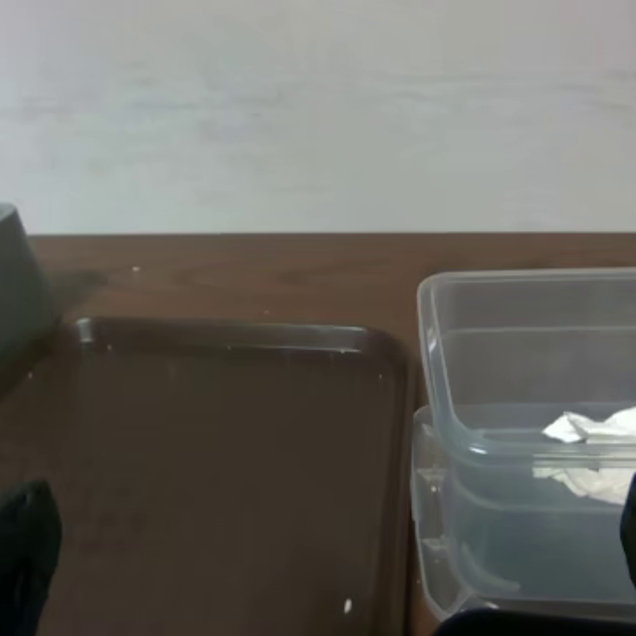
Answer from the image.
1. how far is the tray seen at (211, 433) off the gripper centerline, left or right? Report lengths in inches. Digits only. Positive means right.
-2.9
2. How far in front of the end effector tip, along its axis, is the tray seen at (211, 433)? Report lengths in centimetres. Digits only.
22.1
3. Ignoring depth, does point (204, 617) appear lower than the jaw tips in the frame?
yes
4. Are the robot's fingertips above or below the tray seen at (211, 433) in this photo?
below
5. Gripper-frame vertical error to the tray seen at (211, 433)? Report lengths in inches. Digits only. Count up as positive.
-5.6
